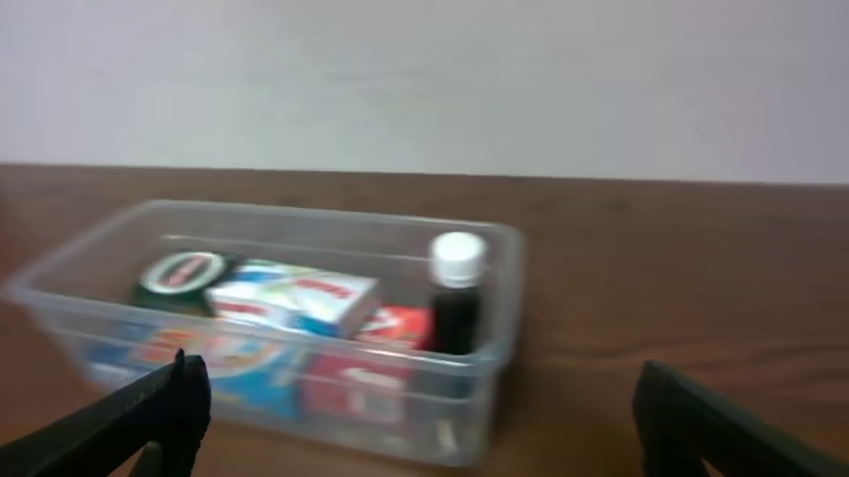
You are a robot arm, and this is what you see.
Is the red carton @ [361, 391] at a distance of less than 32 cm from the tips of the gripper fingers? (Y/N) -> Y.
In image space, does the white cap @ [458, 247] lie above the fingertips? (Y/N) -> Y.
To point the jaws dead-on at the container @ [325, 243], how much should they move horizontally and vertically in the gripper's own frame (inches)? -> Left: 3.0 in; down: 2.8 in.
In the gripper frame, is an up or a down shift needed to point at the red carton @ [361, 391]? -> Down.
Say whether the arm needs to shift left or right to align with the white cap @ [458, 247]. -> Right.
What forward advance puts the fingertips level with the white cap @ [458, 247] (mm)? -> 148 mm.
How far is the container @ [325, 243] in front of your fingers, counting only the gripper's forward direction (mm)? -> 230 mm.
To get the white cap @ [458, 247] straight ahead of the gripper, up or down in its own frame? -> Down.
